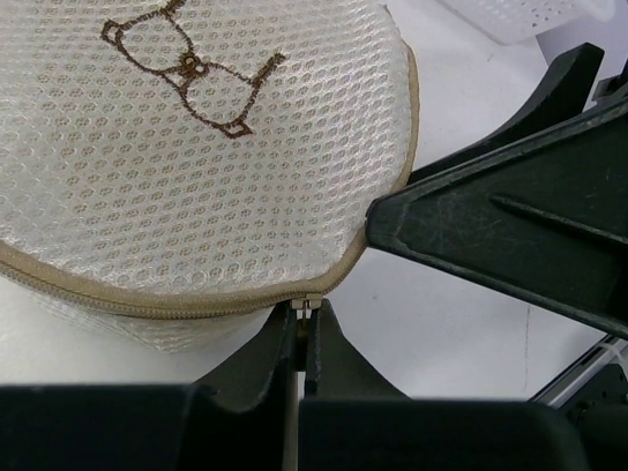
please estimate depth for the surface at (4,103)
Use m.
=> Around 0.117 m
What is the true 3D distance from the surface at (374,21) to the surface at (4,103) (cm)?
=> Around 12.4 cm
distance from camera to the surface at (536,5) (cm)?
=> Around 45.1 cm
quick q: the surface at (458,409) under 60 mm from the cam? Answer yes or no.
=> Yes
